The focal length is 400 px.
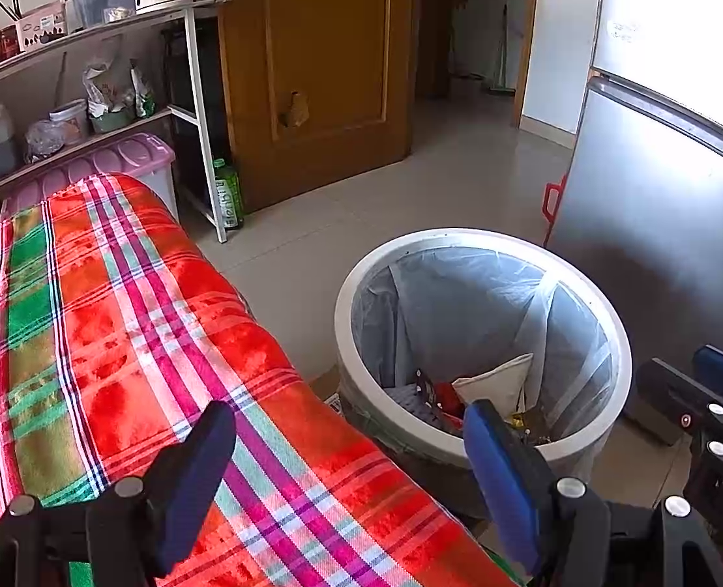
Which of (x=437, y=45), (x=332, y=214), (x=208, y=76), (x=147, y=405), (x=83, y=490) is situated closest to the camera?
(x=83, y=490)

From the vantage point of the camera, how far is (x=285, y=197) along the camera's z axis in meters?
1.381

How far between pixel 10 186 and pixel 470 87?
309.7 cm

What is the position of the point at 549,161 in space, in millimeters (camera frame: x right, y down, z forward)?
(1011, -709, 1902)

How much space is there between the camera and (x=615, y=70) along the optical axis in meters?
0.481

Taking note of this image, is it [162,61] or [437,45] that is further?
[437,45]

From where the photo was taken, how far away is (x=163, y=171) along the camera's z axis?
945mm

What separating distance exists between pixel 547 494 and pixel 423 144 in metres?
2.008

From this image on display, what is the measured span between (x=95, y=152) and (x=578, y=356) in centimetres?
133.1

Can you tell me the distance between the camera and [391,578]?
0.126m

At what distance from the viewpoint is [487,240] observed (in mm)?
382

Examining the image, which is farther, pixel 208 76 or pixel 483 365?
pixel 208 76

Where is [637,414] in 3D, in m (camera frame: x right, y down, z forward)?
(0.602, 0.257, 0.691)

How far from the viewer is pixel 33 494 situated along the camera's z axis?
129mm

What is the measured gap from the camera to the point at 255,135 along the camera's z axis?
3.859ft

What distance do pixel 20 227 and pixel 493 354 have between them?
54.2cm

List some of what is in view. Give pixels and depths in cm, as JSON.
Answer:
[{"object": "plaid cloth", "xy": [47, 346], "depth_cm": 20.0}]

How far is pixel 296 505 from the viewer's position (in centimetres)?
14.7
